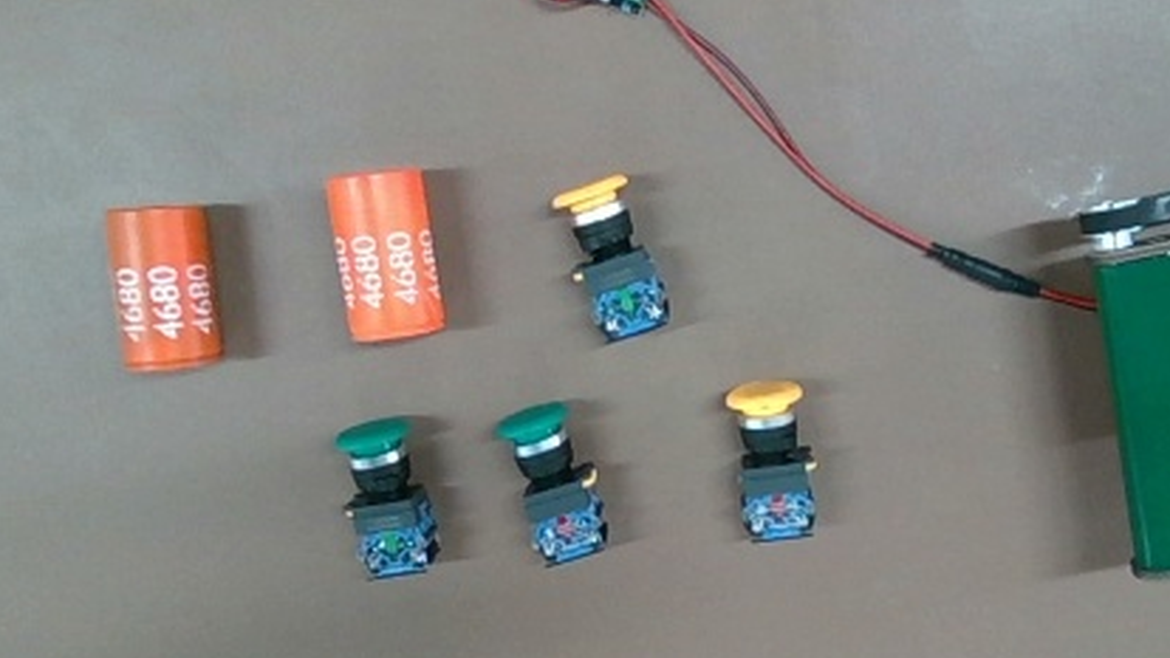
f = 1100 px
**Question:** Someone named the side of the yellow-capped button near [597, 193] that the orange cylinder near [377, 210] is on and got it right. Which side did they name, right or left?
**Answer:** Left

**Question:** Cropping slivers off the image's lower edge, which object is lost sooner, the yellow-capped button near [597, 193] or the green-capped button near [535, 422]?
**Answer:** The green-capped button

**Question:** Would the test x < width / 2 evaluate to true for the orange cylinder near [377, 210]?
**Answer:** Yes

